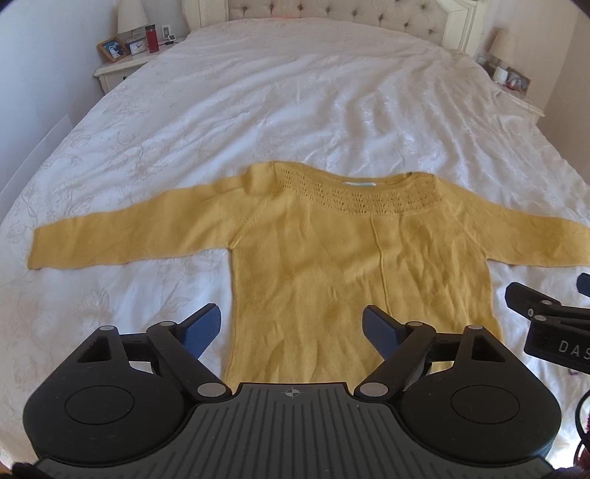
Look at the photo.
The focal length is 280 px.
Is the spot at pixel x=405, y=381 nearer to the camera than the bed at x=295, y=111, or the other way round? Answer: the spot at pixel x=405, y=381
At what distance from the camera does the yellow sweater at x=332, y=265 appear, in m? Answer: 0.378 metres
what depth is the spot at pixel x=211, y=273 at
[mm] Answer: 368 millimetres
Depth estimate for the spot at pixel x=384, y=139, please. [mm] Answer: 540 millimetres
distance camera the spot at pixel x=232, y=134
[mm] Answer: 530 millimetres
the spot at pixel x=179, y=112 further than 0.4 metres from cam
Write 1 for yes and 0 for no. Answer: 1
